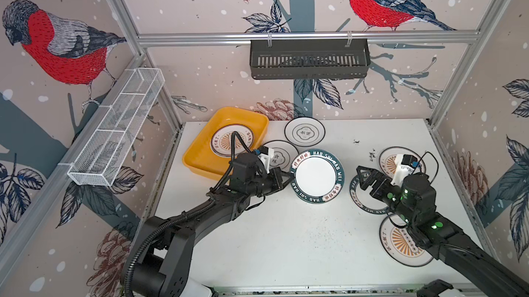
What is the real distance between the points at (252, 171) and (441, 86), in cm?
89.2
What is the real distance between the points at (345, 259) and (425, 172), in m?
0.470
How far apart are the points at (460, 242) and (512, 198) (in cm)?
42.3
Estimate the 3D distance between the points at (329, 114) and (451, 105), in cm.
52.0
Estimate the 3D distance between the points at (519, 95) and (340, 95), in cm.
60.2
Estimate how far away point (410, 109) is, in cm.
121.7
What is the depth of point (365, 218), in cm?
93.1
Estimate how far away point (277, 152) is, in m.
1.122
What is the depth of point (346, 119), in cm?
124.3
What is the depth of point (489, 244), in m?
0.922
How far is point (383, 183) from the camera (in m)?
0.692
